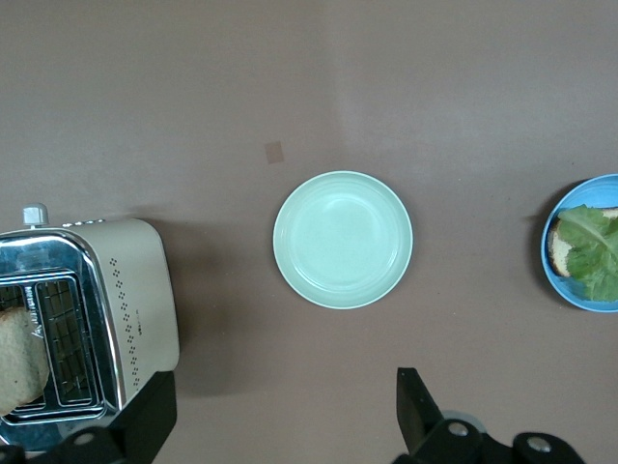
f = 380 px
To reach the toaster, which vertical direction in the picture must the bread slice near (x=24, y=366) travel?
A) down
B) up
B
From the camera's perspective, does the hand sit right or left of the bread slice?
A) right
B) left
A
Moving left or right — which one takes the gripper toward the toaster?
A) right
B) left
B
Is the gripper's fingertip position past the toaster after moving 10 centimeters forward?
A) Yes
B) No
B
